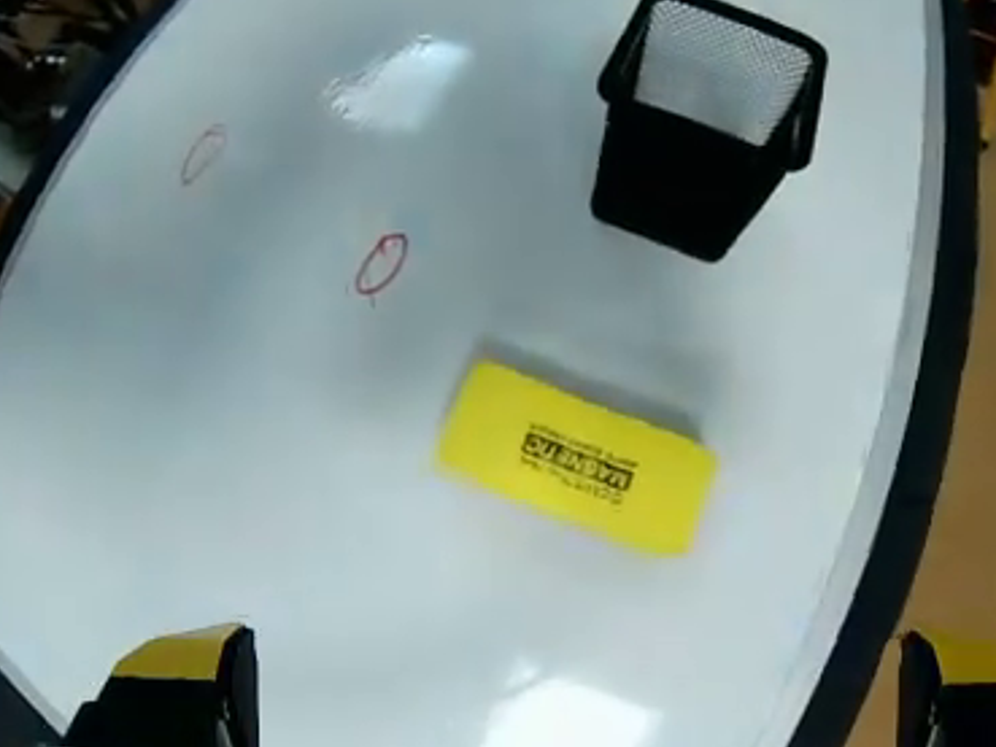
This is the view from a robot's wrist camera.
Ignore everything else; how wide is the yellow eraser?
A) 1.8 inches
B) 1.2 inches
A
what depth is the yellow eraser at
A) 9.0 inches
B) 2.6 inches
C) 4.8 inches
A
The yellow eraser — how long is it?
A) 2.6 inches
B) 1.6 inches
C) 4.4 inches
C
